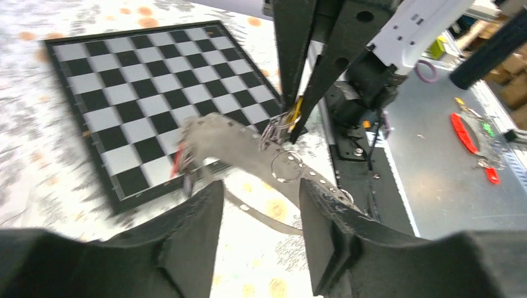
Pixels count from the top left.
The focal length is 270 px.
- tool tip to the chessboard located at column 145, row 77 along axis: 28.2 centimetres
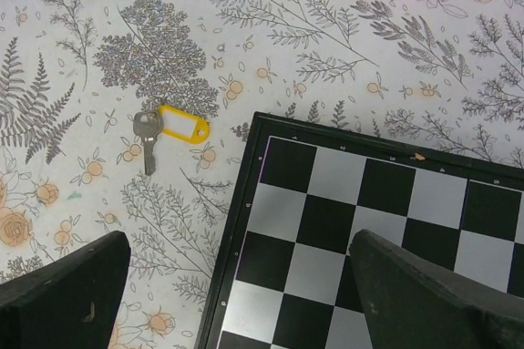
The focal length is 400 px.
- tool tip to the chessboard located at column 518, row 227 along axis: 7.0 centimetres
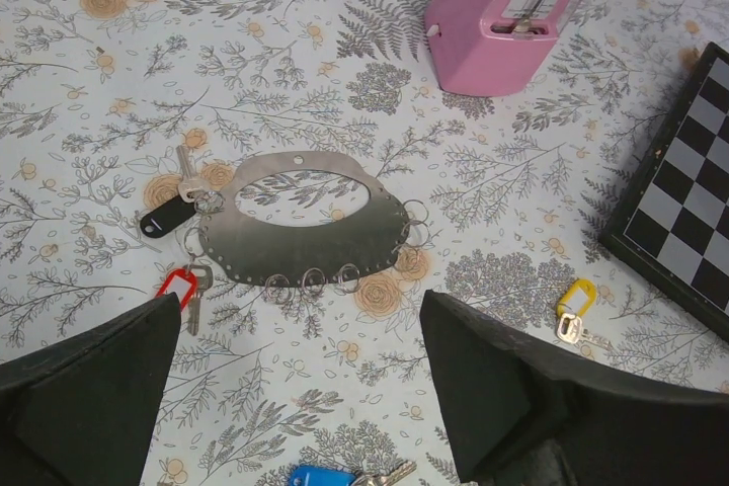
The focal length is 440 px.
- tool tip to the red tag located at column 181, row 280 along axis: 10.6 centimetres
